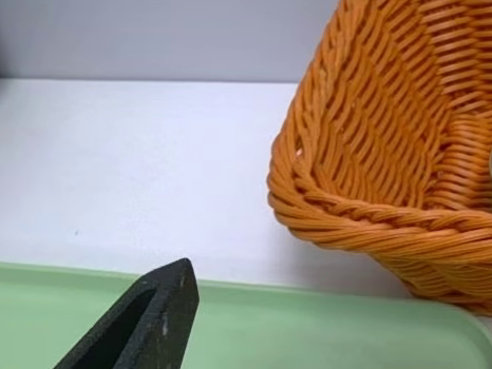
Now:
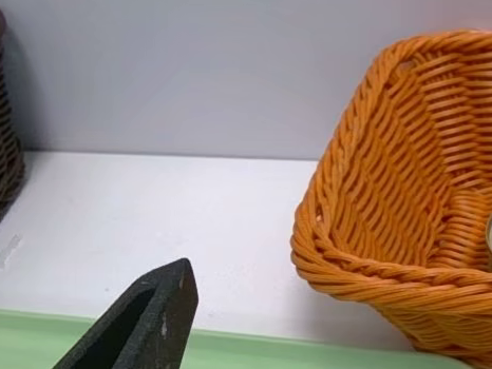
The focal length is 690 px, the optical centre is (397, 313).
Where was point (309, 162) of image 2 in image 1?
[289, 85]
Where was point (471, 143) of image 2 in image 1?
[471, 60]
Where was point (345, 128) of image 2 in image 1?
[328, 45]
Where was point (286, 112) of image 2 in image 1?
[265, 28]
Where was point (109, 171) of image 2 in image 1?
[74, 99]
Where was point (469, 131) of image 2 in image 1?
[469, 46]
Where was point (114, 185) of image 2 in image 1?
[80, 115]
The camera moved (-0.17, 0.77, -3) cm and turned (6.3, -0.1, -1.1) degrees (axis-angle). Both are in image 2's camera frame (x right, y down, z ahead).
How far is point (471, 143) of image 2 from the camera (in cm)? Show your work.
Same point in image 1: (471, 60)
Lens distortion: small
With the camera's turn undone = (471, 60) rotated by (-6.3, 0.1, 1.1) degrees = (474, 144)
Parallax in x = 474 - 471 = 3 px, too small to triangulate
Depth by eye ≈ 38.3 cm
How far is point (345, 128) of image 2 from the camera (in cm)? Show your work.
Same point in image 1: (328, 45)
Lens distortion: small
With the camera's turn undone = (328, 45) rotated by (-6.3, 0.1, 1.1) degrees = (336, 128)
Parallax in x = 336 - 345 = -9 px, too small to triangulate
Depth by eye ≈ 30.8 cm
